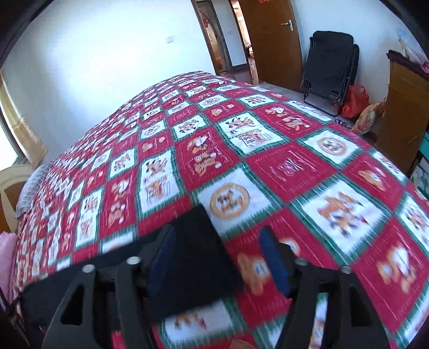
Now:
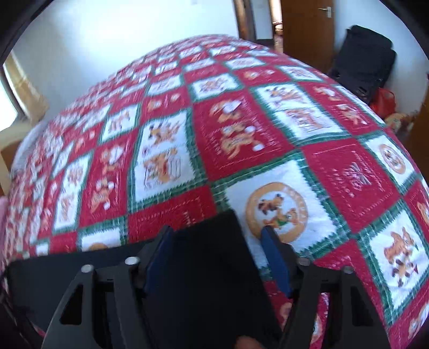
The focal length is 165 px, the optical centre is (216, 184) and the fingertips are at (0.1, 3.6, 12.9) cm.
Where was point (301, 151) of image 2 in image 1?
[245, 161]
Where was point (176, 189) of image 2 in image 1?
[168, 200]
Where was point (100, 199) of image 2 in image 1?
[115, 217]
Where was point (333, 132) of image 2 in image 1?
[273, 142]
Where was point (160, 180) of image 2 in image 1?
[157, 197]
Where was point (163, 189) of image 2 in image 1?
[160, 202]
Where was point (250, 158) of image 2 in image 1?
[213, 173]
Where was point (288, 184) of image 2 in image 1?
[236, 183]
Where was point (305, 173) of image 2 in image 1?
[248, 174]
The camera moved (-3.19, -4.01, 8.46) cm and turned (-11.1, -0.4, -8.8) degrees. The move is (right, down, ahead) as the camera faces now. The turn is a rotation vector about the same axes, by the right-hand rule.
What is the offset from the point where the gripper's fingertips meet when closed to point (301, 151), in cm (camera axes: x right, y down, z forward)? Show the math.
Match in image 1: (245, 161)
Lens distortion: too large to triangulate
Estimated depth ≈ 15.4 cm
Right of the camera ≈ 8.9 cm
Down from the camera ≈ -3.5 cm
From the fingertips = (right, down, depth) − fingertips = (8.9, -3.5, 15.4) − (0.1, 3.6, 12.9) = (8.8, -7.1, 2.5) cm
Would closing now pinch that exact spot? no
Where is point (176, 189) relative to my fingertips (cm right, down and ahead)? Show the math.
Match in image 1: (168, 200)
Lens distortion: small
Corrected for the turn = (168, 200) rotated by (11.1, 0.4, 8.8) degrees = (170, 161)
Disparity in y = 161 − 189 = -28 px
Pixels from centre = 161 − 184 = -23 px
Depth = (focal length × move down − pixels from centre × move ahead) / disparity = (165 × (-4.01) − (-23) × 8.46) / (-28) = (-661.65 − (-194.58)) / (-28) = -467.07 / (-28) = 16.7 cm
Right of the camera = (x − centre x) × depth / focal length = (176 − 216) × 16.7 / 165 = -4.0 cm
Down from the camera = (y − centre y) × depth / focal length = (189 − 184) × 16.7 / 165 = 0.5 cm
From the fingertips = (right, down, depth) − fingertips = (-4.0, 0.5, 16.7) − (0.1, 3.6, 12.9) = (-4.1, -3.1, 3.8) cm
Would closing now pinch that exact spot? no
